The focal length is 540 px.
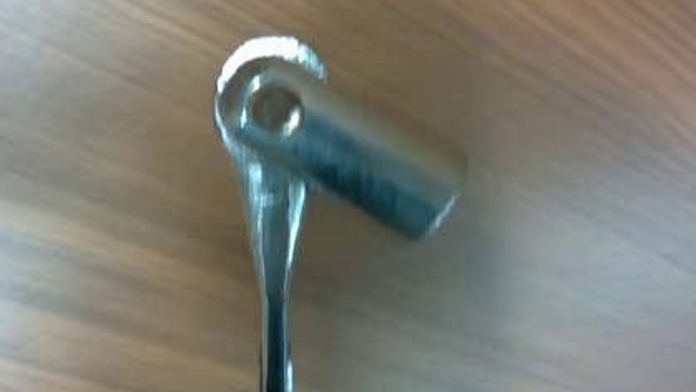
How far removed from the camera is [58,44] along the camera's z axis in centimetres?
9.2

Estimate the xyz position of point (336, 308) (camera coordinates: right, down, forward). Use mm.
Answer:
(-3, 26, 122)

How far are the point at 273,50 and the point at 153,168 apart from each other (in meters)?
0.03

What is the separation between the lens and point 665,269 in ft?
0.48

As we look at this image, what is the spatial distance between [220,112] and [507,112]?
2.41 inches

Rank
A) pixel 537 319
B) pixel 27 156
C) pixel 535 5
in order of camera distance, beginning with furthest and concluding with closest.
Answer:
pixel 537 319
pixel 535 5
pixel 27 156

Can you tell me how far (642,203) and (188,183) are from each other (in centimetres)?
10.7

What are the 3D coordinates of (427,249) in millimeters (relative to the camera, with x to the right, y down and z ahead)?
(18, 12, 125)

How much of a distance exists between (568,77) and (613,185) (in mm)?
29

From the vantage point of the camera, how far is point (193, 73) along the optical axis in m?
0.10

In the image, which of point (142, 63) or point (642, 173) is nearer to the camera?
point (142, 63)

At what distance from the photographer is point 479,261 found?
0.426ft

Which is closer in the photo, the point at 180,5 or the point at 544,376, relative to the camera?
the point at 180,5

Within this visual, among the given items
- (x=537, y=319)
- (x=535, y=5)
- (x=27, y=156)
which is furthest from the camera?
(x=537, y=319)

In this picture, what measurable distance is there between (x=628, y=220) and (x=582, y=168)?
2.0cm

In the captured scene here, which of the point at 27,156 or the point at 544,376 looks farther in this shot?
the point at 544,376

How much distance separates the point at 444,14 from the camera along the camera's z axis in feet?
0.37

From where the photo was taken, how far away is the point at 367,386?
0.429 ft

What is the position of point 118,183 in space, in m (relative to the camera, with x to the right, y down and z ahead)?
(-0.045, -0.003, 0.101)

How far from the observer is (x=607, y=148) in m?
0.13

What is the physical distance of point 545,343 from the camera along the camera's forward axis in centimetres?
14.2

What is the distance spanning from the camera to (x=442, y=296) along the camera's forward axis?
0.13 metres
